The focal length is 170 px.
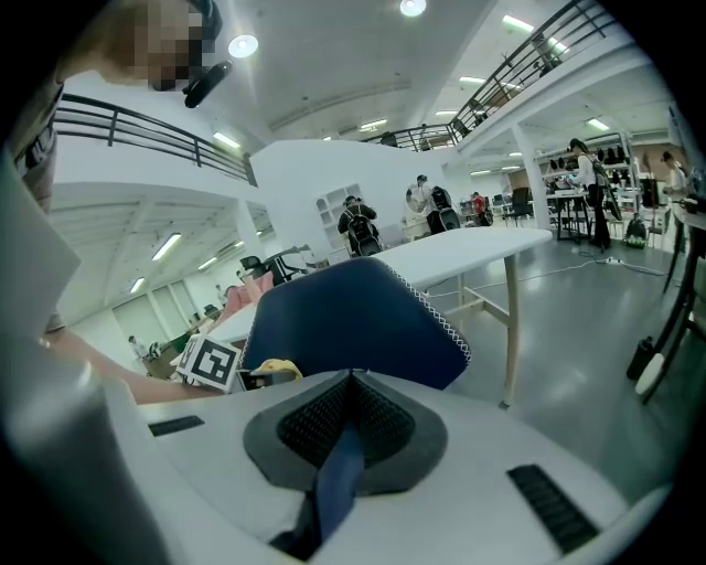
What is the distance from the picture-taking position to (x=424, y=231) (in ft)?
10.218

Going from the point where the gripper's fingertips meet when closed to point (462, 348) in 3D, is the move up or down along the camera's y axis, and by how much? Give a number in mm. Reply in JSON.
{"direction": "down", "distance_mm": 44}

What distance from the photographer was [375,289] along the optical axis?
284mm

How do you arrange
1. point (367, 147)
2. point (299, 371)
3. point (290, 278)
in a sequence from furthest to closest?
point (367, 147), point (290, 278), point (299, 371)

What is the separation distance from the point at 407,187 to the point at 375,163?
0.834 m

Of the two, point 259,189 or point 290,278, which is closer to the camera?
point 290,278

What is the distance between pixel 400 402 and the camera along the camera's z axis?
0.309 ft

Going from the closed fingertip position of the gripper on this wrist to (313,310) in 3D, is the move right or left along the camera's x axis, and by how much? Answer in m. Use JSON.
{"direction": "left", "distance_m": 0.067}

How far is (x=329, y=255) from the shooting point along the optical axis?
9.472 feet

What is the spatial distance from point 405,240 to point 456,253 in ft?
10.268

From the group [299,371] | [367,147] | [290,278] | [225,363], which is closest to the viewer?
[225,363]

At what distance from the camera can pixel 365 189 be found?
10.149ft

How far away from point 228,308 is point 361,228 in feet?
6.908

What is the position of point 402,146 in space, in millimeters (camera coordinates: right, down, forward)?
(1512, -4386, 4273)

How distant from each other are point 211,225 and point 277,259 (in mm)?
2422

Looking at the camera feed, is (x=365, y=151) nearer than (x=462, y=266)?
No

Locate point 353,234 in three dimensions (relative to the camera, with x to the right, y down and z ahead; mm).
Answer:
(-14, -785, 2558)

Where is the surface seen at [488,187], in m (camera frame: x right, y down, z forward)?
(6.127, -4.457, 5.735)

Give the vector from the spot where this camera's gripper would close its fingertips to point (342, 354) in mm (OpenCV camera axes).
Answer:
(-13, 68, 164)

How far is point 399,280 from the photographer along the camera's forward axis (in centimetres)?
28.5

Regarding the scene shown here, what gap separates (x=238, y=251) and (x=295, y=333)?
6353mm

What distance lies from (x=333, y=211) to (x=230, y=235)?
3793 mm

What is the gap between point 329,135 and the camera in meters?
5.719

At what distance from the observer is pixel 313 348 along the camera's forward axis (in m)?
0.280

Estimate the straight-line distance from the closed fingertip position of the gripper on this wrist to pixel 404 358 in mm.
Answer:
185

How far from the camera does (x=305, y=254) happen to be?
2962 millimetres
